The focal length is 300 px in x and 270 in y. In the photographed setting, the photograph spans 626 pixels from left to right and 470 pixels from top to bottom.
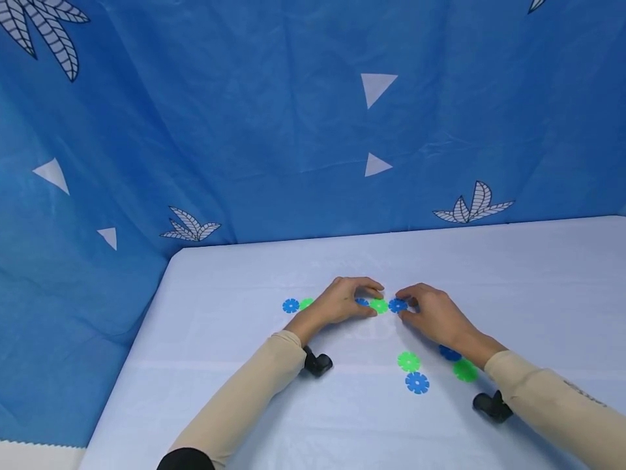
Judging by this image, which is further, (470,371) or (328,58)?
(470,371)

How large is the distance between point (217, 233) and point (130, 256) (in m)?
0.194

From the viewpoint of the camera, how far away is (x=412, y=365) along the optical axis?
478 mm

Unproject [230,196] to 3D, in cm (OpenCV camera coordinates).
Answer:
(-16.5, -8.4, 58.7)

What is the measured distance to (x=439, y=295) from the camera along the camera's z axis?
0.477 m

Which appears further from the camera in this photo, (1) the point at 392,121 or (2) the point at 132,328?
(2) the point at 132,328

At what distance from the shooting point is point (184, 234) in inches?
27.25

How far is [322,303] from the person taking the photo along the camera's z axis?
48.5cm

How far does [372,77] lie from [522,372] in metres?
0.446

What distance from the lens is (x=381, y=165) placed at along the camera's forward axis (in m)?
0.540

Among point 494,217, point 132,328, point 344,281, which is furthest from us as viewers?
point 494,217

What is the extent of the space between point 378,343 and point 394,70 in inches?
18.14

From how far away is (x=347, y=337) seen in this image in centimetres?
52.0

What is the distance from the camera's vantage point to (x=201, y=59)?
0.374 metres

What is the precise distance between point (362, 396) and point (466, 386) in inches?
5.95

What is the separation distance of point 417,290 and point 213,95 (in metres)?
0.449

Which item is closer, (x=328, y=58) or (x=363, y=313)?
(x=328, y=58)

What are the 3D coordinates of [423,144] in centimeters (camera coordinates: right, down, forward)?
(18.5, -16.8, 51.6)

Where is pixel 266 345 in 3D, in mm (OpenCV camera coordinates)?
(-67, 175, 423)

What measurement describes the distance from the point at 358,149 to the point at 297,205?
0.172 m

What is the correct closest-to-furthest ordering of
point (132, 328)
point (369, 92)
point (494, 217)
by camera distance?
point (369, 92), point (132, 328), point (494, 217)

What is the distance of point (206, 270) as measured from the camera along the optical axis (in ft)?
2.136

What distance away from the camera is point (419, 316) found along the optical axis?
47.1cm
